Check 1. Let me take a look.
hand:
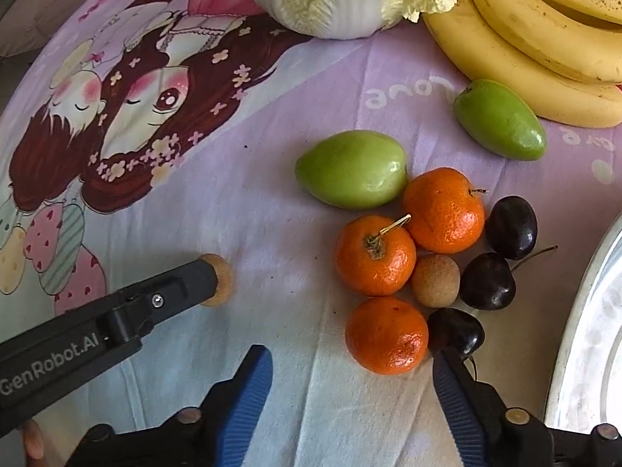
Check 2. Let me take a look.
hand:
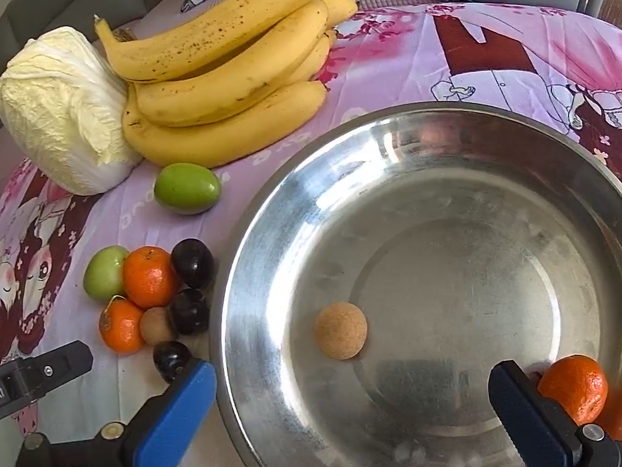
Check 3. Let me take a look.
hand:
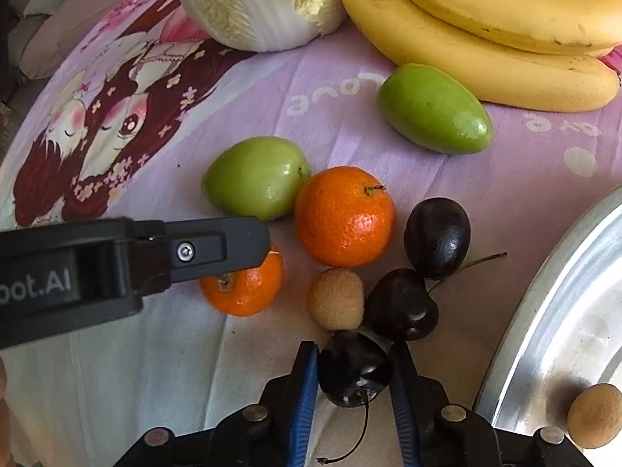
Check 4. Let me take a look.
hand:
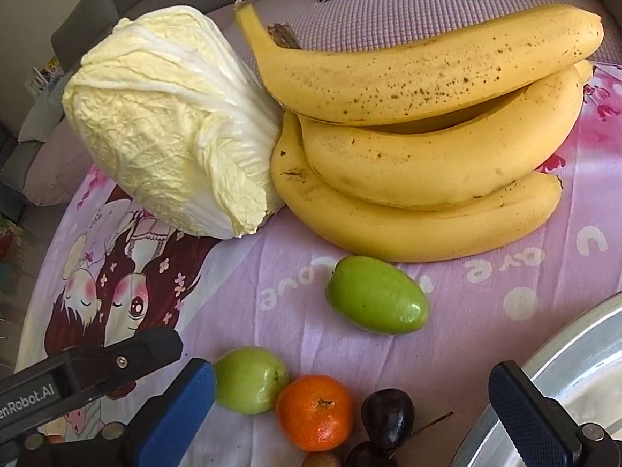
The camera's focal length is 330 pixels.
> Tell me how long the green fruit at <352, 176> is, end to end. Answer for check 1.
about 5.5 cm
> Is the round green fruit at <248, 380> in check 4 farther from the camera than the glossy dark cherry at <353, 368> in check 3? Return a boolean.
true
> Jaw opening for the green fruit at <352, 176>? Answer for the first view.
about 3.8 cm
